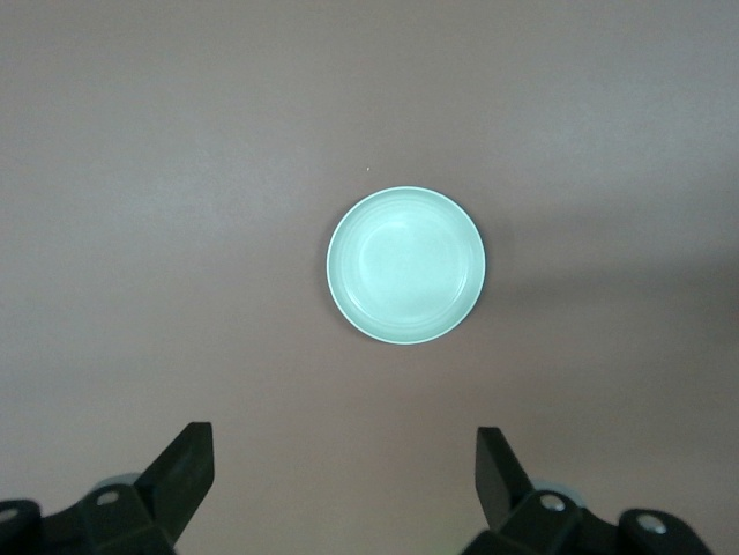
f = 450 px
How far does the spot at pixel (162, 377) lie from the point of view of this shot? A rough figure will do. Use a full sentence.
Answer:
The spot at pixel (162, 377) has a depth from the camera of 571 mm.
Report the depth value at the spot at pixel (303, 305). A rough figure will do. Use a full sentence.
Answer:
The spot at pixel (303, 305) is at a depth of 551 mm.
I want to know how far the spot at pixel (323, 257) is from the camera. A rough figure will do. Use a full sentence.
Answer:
The spot at pixel (323, 257) is at a depth of 542 mm.
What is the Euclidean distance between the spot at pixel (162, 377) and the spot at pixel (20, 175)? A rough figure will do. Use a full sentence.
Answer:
The spot at pixel (162, 377) and the spot at pixel (20, 175) sit about 296 mm from each other.
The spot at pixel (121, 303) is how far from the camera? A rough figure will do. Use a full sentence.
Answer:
From where the picture was taken, the spot at pixel (121, 303) is about 556 mm away.
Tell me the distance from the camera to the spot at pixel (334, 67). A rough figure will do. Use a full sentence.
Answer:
Seen from the camera, the spot at pixel (334, 67) lies at a depth of 501 mm.
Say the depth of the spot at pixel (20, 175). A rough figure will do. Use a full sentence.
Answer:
The scene depth at the spot at pixel (20, 175) is 536 mm.
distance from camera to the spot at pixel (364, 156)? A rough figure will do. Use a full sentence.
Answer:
The distance between the lens and the spot at pixel (364, 156) is 518 mm.
